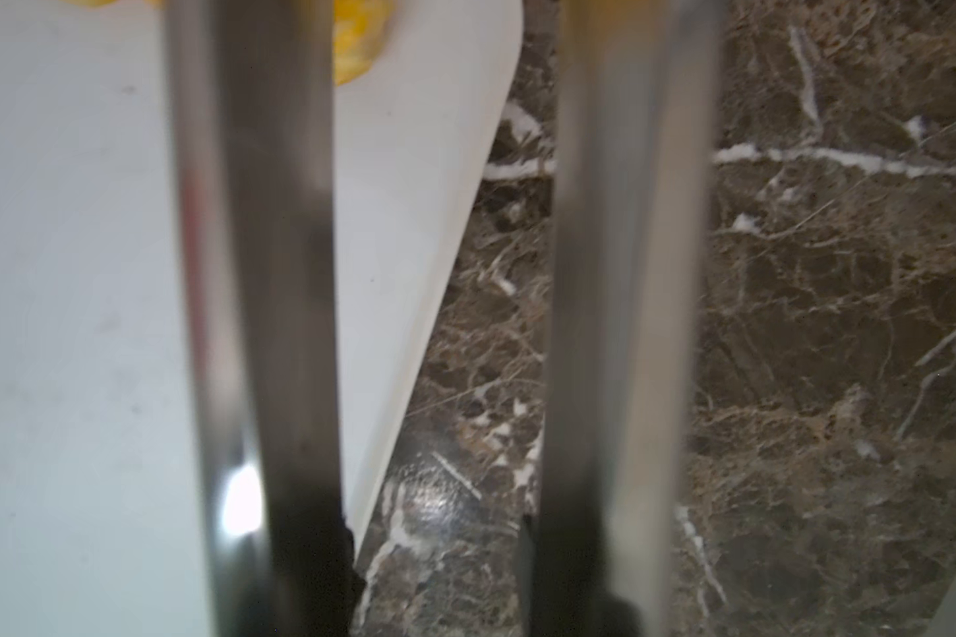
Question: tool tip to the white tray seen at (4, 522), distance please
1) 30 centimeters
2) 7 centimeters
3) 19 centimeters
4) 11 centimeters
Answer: 3) 19 centimeters

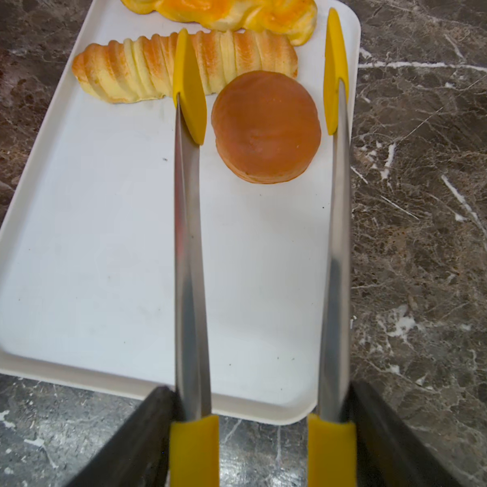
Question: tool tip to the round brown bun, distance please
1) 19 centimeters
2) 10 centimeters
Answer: 1) 19 centimeters

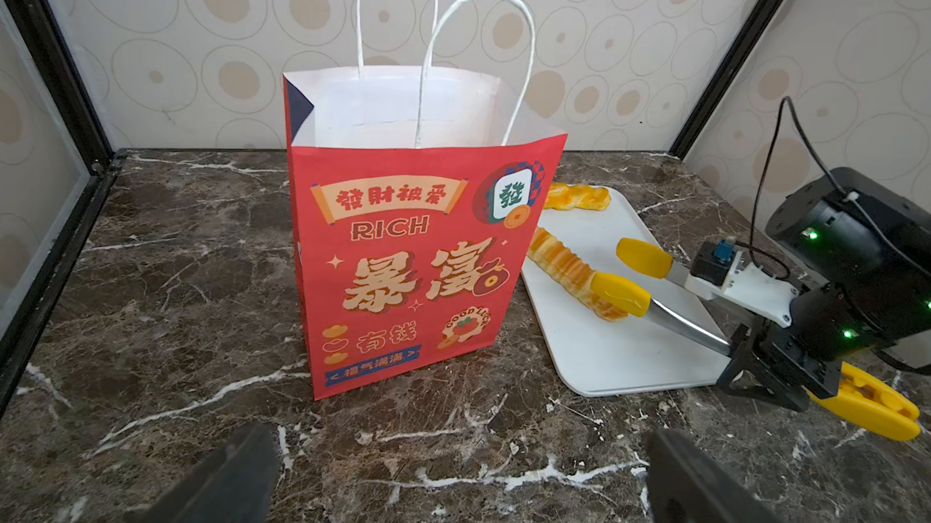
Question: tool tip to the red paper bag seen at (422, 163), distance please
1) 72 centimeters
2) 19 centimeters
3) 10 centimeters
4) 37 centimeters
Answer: 2) 19 centimeters

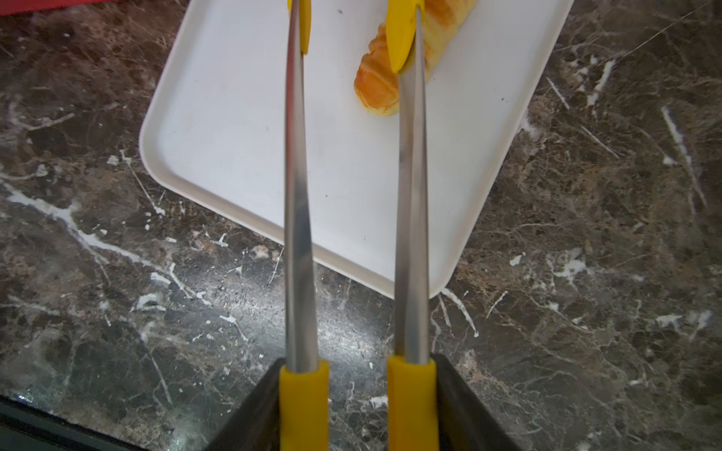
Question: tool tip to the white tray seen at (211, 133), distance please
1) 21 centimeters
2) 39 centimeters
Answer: 1) 21 centimeters

